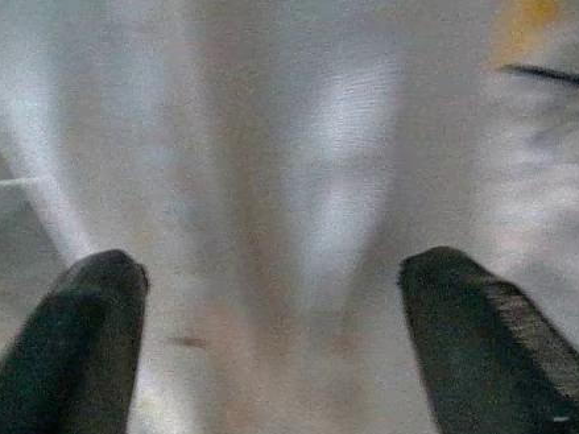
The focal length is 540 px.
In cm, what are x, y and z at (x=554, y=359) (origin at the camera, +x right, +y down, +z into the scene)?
(3.2, 1.7, 6.5)

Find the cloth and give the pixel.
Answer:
(282, 201)

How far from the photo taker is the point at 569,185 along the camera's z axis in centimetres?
93.4

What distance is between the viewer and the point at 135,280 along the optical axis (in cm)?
9.1

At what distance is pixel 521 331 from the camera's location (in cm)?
6.9

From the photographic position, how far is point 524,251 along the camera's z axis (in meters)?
0.875

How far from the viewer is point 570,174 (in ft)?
3.104

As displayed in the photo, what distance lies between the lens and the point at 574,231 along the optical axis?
887mm

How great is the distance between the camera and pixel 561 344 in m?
0.068

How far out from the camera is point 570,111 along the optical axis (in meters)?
1.037
